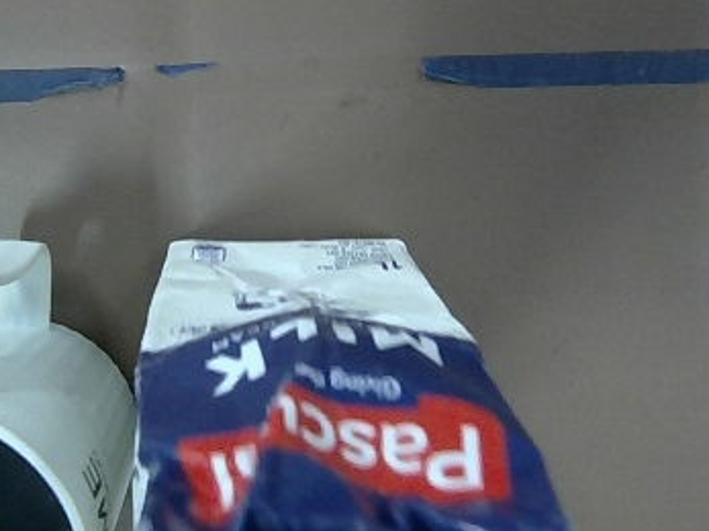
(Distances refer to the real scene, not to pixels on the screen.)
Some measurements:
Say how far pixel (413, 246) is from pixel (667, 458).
11.3 cm
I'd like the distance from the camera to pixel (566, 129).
30.3 cm
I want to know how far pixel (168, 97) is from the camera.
29.1 cm
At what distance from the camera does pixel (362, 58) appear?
29.4 cm
